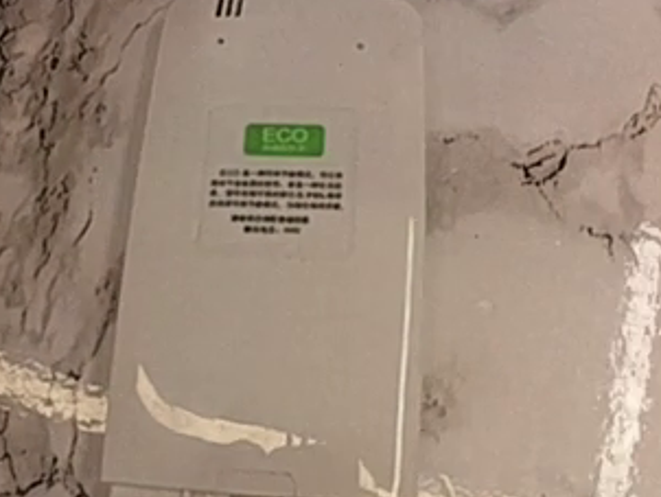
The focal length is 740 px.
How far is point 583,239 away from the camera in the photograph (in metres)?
0.151

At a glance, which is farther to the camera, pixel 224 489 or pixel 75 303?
pixel 75 303

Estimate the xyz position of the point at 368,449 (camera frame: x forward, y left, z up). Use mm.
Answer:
(121, -7, -34)

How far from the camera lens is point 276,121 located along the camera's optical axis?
13.9cm

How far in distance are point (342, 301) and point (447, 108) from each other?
0.057 metres

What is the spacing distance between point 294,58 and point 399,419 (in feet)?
0.237

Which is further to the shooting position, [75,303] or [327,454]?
[75,303]

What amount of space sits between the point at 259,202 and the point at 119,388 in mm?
42

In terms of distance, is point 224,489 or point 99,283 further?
point 99,283

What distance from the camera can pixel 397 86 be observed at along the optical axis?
0.142 metres

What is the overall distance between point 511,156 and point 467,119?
0.042ft

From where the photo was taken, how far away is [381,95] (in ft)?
0.464

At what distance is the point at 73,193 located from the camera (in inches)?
6.01

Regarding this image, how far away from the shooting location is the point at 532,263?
0.489ft

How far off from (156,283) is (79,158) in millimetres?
44

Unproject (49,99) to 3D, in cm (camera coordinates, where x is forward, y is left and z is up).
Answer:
(16.1, 6.5, 3.5)

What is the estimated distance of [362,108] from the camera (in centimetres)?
14.0

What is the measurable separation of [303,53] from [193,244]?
0.044m

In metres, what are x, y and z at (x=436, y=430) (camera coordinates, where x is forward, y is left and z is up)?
(0.137, -0.020, -0.034)

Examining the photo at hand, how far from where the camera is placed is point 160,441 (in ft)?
0.395

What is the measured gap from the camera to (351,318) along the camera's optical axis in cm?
12.7
